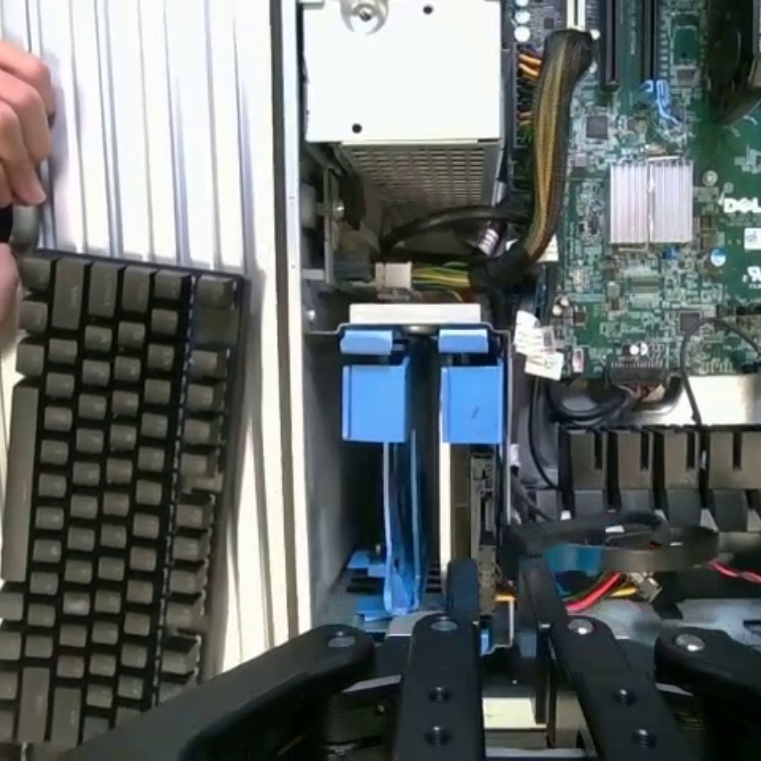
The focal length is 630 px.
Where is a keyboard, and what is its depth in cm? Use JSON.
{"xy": [127, 397], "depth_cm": 34.4}
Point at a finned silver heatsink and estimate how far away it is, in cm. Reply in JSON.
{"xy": [649, 191], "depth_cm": 33.4}
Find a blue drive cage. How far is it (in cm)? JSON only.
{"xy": [413, 384], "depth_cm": 22.8}
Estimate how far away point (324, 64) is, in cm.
19.7
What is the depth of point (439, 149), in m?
0.207
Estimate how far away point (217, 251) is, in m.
0.374
